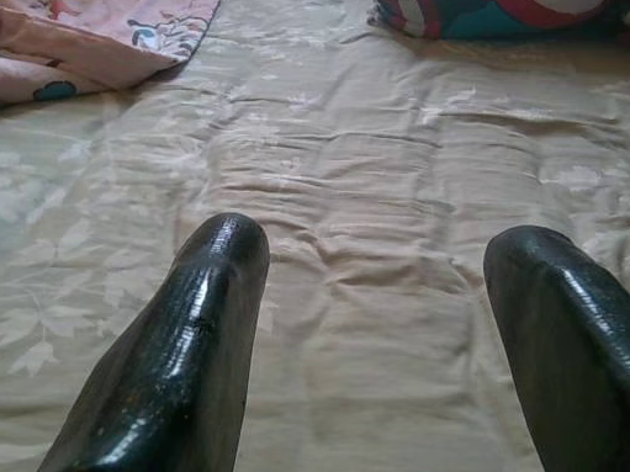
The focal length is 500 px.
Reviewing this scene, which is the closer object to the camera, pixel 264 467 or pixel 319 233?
pixel 264 467

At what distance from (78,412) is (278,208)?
34.6 centimetres

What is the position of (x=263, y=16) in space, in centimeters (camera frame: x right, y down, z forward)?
(-7.7, -32.3, 72.1)

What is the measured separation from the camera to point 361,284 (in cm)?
35.1

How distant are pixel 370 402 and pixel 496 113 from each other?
385 millimetres

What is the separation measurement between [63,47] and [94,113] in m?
0.079

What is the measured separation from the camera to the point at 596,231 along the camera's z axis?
406 millimetres

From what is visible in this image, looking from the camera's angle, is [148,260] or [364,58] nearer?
[148,260]

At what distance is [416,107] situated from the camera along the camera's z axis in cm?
54.3

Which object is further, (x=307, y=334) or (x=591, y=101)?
(x=591, y=101)

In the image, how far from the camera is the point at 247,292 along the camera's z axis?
0.085 metres

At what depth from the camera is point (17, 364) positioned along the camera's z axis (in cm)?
29.9

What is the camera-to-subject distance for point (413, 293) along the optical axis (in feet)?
1.134

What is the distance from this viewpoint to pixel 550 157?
0.493 m

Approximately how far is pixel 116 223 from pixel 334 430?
0.744 ft

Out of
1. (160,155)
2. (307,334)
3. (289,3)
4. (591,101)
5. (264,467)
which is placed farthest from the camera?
(289,3)

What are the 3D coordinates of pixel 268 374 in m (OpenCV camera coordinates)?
(-0.028, 0.081, 0.297)

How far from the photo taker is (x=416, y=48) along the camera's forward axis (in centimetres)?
65.9

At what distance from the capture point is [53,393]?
287mm

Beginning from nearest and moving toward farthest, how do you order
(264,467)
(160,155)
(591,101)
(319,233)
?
(264,467) → (319,233) → (160,155) → (591,101)

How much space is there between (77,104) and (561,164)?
1.617ft

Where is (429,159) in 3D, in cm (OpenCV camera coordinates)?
(11.0, -7.4, 47.3)

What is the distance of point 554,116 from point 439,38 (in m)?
0.215
